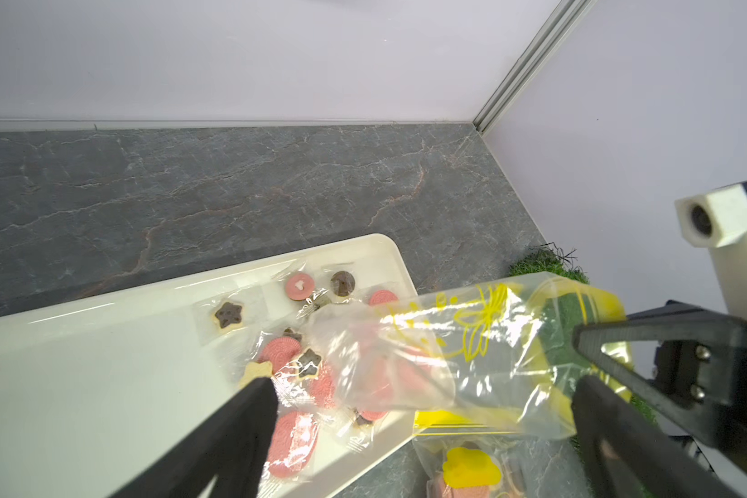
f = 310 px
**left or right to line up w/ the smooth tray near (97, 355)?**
Left

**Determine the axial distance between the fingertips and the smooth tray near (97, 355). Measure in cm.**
12.0cm

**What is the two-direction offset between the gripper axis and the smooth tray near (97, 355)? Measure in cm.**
26.9cm to the left, 12.0cm down

